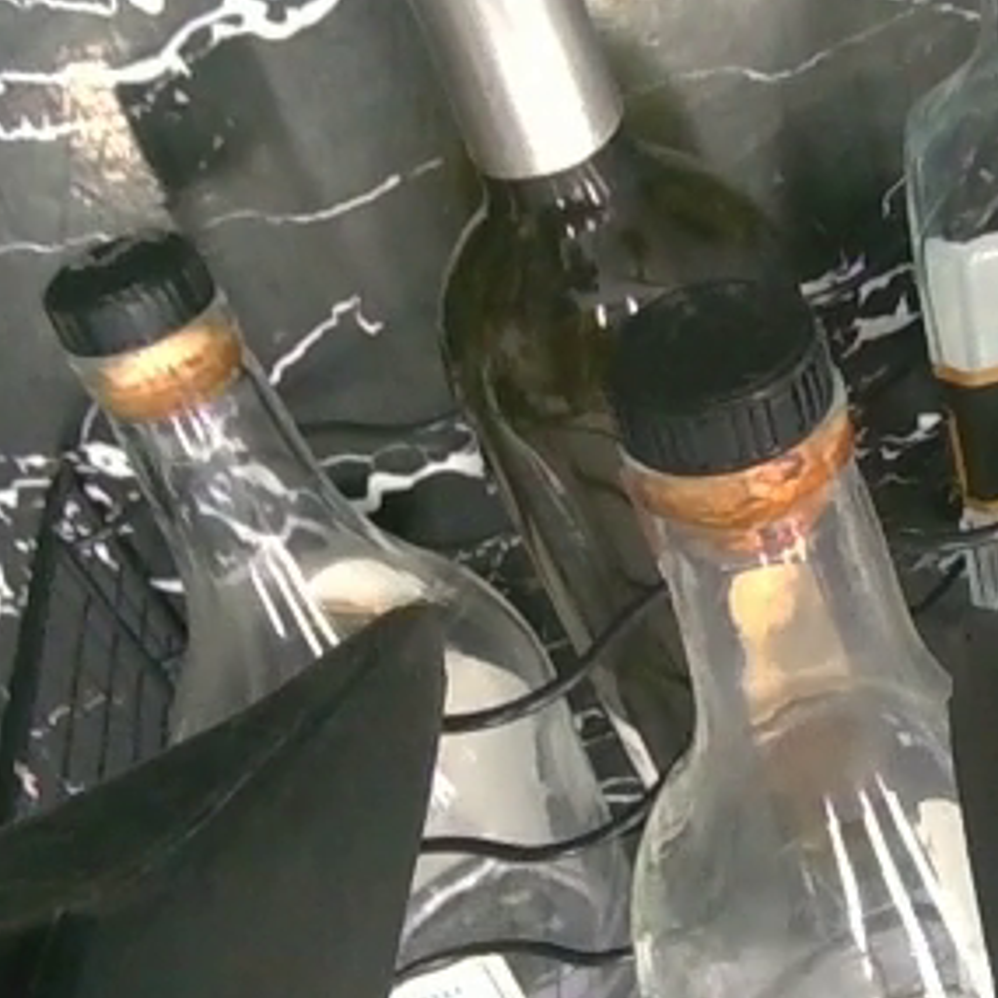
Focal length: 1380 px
How wide is the black cap at [719, 372] where the fingers would close on it? (Unit: inches) The real-world width of the black cap at [719, 372] is close to 1.0 inches.
Depth reading at the dark bottle at [597, 222]? (Unit: inches) Relative to the camera, the dark bottle at [597, 222] sits at a depth of 10.0 inches.
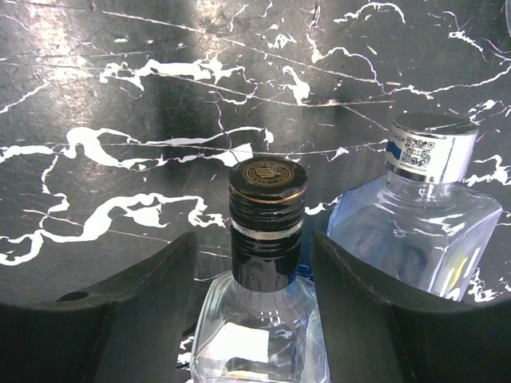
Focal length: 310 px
How wide is the black gold-printed cap at [267, 183] where the fingers would close on it? (Unit: inches) The real-world width of the black gold-printed cap at [267, 183] is close to 1.0 inches.
Depth reading at the black gold-printed cap at [267, 183]? (Unit: inches) Relative to the camera, the black gold-printed cap at [267, 183] sits at a depth of 4.2 inches.
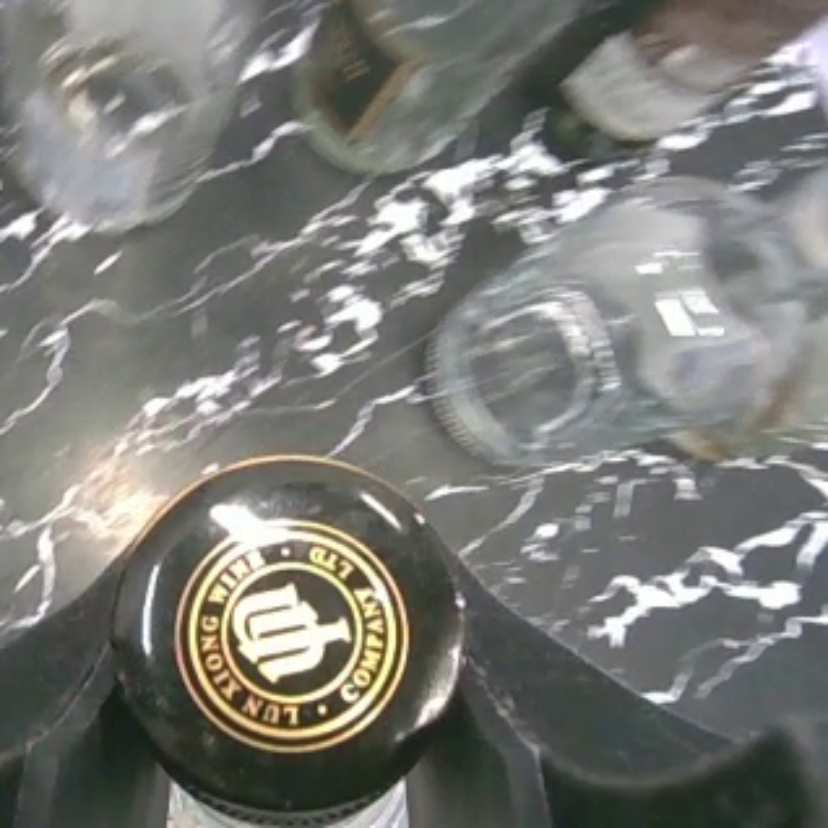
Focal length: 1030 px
Depth reading at the black cap at [287, 644]? (Unit: inches) Relative to the camera, the black cap at [287, 644] sits at a depth of 3.6 inches.
